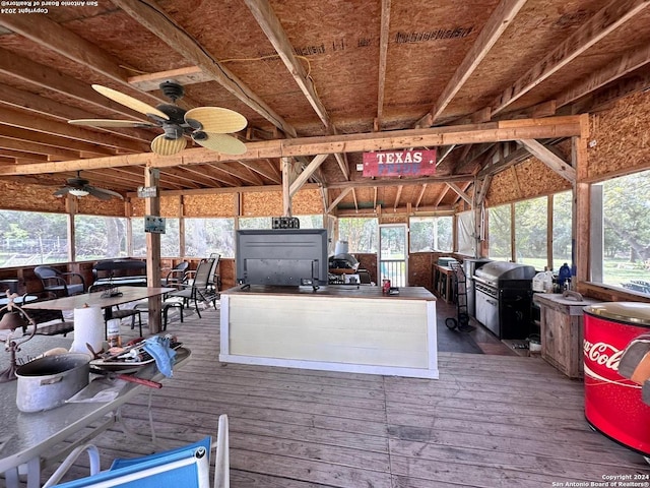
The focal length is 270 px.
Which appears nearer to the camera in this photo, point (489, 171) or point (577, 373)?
point (577, 373)

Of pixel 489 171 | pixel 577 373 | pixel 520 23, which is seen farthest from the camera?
pixel 489 171

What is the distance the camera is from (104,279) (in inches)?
287

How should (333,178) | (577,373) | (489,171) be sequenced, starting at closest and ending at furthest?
(577,373), (489,171), (333,178)

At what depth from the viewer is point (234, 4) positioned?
1883mm

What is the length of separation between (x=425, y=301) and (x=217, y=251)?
6.90 m

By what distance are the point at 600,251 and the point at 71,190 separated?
25.8ft

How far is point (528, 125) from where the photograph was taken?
3.37 m

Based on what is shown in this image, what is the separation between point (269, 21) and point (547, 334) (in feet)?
13.3

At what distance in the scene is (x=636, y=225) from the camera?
267 centimetres

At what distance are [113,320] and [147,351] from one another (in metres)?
0.50

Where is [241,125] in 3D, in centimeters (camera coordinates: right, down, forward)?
(-68, -96, 223)

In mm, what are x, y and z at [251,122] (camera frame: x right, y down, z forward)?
(-1082, -1784, 4031)

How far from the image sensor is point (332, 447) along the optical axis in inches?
76.7

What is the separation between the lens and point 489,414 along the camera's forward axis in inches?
89.4

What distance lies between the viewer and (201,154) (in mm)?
4211

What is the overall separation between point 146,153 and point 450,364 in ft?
17.9

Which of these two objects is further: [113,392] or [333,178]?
[333,178]

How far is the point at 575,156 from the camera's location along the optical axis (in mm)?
3271

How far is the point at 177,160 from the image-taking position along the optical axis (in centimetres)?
428

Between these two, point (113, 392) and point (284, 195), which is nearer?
point (113, 392)

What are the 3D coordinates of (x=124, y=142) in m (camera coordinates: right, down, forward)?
(-3.23, -1.63, 4.41)

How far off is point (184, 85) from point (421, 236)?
7.63m
